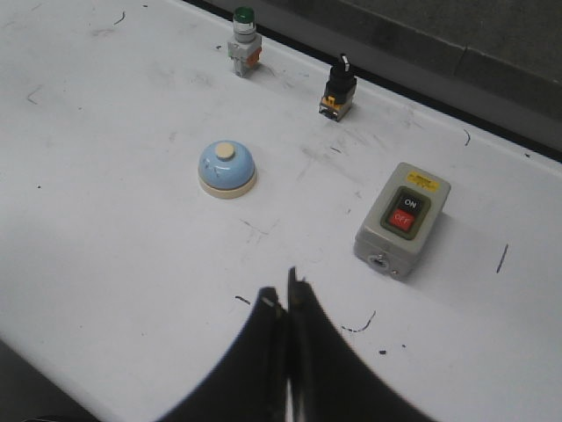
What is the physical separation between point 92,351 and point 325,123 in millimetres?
344

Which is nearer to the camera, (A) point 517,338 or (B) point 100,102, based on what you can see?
(A) point 517,338

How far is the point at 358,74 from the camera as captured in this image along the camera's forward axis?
0.577m

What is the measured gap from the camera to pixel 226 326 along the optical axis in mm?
377

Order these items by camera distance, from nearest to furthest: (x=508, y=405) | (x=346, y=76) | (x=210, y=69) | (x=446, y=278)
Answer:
1. (x=508, y=405)
2. (x=446, y=278)
3. (x=346, y=76)
4. (x=210, y=69)

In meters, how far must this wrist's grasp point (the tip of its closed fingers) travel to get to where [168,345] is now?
0.280

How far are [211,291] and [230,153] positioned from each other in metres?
0.137

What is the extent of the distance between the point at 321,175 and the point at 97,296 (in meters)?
0.255

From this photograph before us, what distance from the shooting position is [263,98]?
54.4cm

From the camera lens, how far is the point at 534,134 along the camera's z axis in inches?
20.10

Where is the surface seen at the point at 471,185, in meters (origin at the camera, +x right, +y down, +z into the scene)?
(0.214, -0.017, 0.481)

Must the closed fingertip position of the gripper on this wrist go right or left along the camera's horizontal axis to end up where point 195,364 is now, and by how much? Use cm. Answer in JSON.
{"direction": "left", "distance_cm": 7.1}

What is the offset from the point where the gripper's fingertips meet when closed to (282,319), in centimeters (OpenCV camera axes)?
(-0.2, -0.6, -2.4)

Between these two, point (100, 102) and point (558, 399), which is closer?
point (558, 399)

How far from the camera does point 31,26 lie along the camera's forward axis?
0.598 metres

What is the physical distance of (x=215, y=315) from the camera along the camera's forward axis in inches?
15.05

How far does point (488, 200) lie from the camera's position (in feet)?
1.544

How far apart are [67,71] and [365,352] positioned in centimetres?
48.5

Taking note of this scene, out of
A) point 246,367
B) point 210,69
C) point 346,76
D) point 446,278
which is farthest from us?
point 210,69

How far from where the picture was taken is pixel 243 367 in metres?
0.076

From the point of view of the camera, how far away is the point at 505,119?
514mm

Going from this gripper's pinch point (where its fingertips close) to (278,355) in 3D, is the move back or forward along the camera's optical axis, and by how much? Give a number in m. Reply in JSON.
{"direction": "back", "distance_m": 0.035}

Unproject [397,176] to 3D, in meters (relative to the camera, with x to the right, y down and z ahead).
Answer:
(0.115, -0.024, 0.418)

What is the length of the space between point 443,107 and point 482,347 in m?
0.304

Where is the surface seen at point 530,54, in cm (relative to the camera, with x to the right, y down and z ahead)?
(26.8, -15.5, 46.4)

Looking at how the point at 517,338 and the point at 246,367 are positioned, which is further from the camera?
the point at 517,338

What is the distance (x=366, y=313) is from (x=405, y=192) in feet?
0.384
